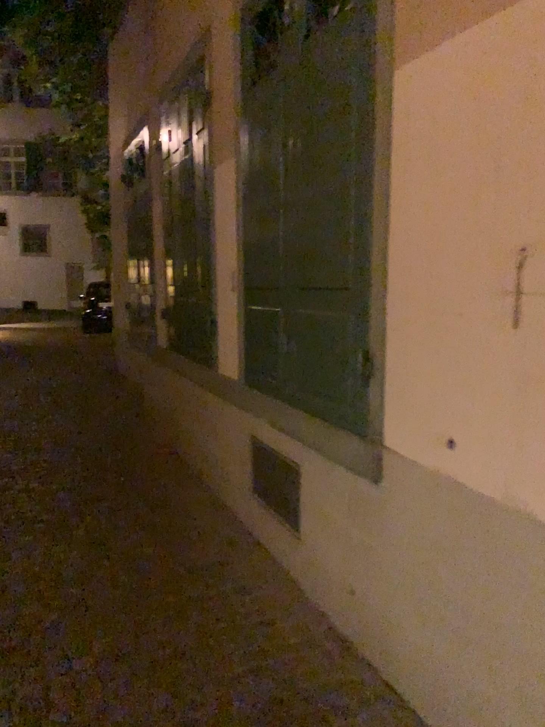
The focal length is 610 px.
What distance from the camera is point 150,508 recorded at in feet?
12.9

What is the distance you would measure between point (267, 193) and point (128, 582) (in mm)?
2093

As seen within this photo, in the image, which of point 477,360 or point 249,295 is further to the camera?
point 249,295

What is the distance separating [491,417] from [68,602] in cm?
217

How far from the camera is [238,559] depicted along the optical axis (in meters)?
3.20

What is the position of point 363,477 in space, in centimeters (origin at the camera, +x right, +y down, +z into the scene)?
(36, 47, 236)

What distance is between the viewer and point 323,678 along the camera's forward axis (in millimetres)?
2260

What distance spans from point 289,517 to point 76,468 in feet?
7.40

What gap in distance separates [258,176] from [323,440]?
60.2 inches

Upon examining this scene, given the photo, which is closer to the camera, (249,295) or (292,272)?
(292,272)

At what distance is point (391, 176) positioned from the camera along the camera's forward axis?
213 centimetres

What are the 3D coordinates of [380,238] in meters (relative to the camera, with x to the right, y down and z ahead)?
(0.41, -0.43, 2.26)

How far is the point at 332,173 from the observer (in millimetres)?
2521

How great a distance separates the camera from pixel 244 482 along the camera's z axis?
147 inches

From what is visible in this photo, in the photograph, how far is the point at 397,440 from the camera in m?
2.19

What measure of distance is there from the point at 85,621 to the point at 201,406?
212 centimetres

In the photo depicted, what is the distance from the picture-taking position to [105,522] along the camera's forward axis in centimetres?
373

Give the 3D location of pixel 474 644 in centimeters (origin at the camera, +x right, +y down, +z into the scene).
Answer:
(61, 86, 182)

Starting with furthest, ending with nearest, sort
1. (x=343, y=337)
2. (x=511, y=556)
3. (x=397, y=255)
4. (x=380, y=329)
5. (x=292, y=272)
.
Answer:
(x=292, y=272) > (x=343, y=337) > (x=380, y=329) > (x=397, y=255) > (x=511, y=556)

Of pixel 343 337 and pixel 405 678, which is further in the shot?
pixel 343 337

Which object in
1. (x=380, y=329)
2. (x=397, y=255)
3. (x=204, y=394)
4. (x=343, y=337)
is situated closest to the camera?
(x=397, y=255)

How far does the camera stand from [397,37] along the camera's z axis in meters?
2.08

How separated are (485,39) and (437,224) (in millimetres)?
511
